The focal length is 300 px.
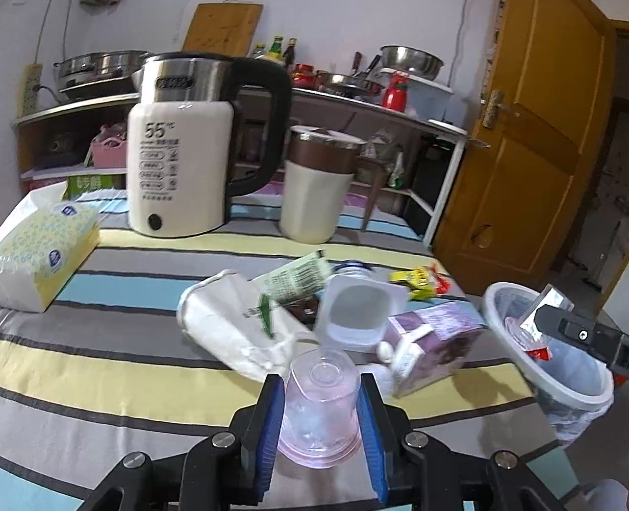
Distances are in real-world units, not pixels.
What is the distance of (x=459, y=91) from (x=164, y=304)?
5.209 ft

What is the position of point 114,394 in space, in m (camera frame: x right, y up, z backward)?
(-0.131, -0.083, -0.147)

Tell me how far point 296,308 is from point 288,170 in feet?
0.59

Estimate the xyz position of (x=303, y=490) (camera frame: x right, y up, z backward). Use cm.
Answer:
(-0.7, -12.3, -12.4)

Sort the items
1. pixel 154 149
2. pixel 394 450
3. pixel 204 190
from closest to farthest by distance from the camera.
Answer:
1. pixel 394 450
2. pixel 154 149
3. pixel 204 190

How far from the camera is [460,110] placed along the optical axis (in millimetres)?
1284

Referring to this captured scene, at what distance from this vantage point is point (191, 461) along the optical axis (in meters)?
0.06

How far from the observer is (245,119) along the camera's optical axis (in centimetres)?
118.3

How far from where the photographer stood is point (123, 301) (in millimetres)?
225

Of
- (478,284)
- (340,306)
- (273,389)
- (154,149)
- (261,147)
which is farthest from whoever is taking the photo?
(478,284)

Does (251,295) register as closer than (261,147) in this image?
Yes

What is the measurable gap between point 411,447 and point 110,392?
183mm

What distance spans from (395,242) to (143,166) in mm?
355

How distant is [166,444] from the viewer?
130 mm

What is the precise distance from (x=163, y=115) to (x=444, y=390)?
14.73 inches

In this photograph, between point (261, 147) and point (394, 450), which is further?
point (261, 147)

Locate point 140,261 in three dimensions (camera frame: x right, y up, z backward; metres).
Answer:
(-0.183, 0.000, -0.280)

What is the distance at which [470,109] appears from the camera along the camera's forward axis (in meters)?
1.28

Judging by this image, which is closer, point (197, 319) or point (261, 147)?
point (197, 319)

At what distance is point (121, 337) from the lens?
0.19 meters

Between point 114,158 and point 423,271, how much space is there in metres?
1.07

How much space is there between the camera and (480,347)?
10.25 inches

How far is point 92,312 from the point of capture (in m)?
0.20
